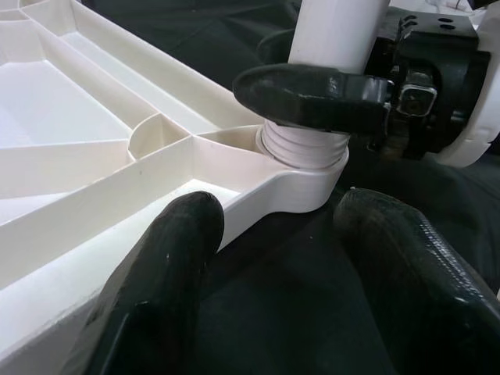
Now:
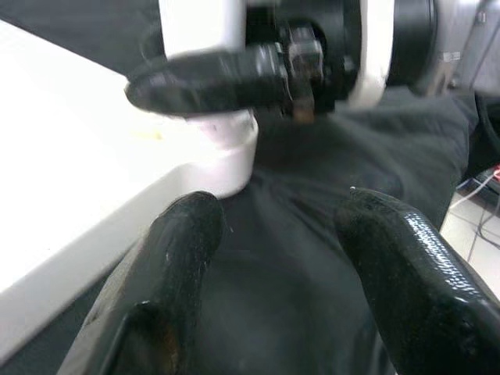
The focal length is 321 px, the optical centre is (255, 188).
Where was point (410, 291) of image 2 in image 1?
on the gripper
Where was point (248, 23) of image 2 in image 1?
[373, 50]
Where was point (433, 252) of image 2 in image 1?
on the gripper
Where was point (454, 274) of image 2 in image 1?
on the gripper
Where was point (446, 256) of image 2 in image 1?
on the gripper
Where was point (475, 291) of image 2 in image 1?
on the gripper
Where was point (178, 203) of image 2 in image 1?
on the gripper
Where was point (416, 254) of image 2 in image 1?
on the gripper
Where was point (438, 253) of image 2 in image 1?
on the gripper
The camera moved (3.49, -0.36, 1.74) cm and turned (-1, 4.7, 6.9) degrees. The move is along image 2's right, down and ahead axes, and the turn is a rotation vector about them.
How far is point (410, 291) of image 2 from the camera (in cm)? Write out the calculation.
In image 1: it moves with the camera, so can't triangulate
Estimated depth ≈ 6.2 cm
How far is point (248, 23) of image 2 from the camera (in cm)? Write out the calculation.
In image 1: (373, 50)
Lens distortion: small
With the camera's turn undone = (373, 50) rotated by (1, -4.7, -6.9) degrees = (328, 35)
Shift in x = 328 − 248 = 80 px
Pixels from centre = 328 − 255 = 73 px
Depth = (focal length × move right − pixels from centre × move ahead) / shift = (321 × 3.49 − 73 × 1.74) / 80 = (1120.29 − 127.02) / 80 = 993.27 / 80 = 12.4 cm
